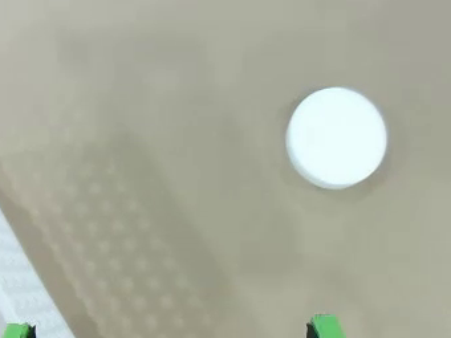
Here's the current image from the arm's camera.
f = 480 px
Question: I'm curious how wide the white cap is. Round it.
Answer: 5 centimetres

